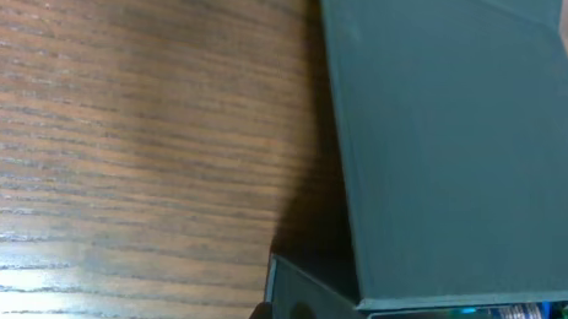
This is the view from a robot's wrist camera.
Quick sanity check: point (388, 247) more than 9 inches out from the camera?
No.

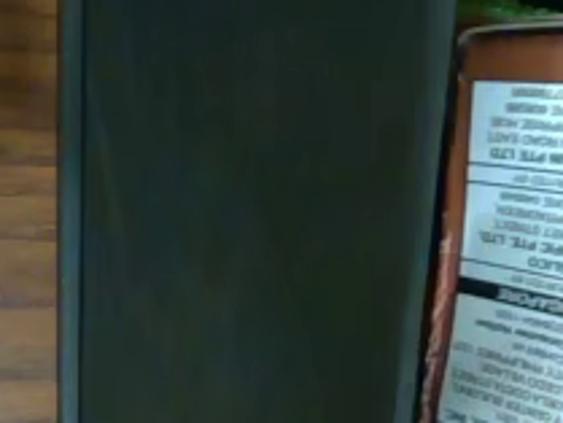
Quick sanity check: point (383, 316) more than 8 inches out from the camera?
No.

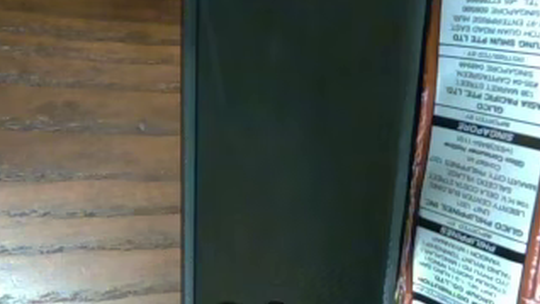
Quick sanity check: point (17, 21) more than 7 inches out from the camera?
No.

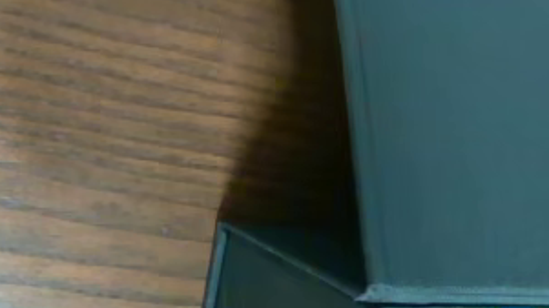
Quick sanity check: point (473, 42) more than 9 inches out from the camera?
No.

